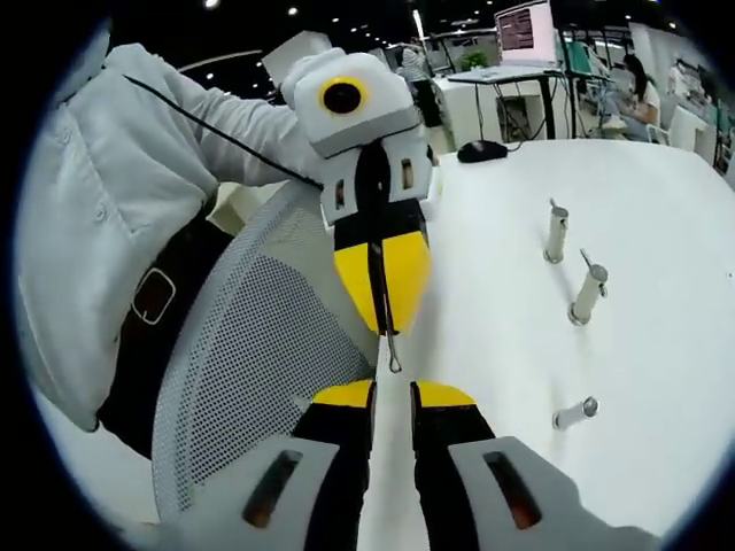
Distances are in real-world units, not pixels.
Question: I'm wondering how far the point at x=231, y=444 is from the point at x=519, y=293.
Answer: 30.0 cm.

Question: please estimate depth for the point at x=433, y=266
Answer: 28.9 cm.

Question: camera distance: the point at x=495, y=423 less than the point at x=464, y=178? Reply YES or NO.
Answer: YES.

Question: Need to know the nearer one: the point at x=519, y=293 or the point at x=356, y=292.
Answer: The point at x=356, y=292.

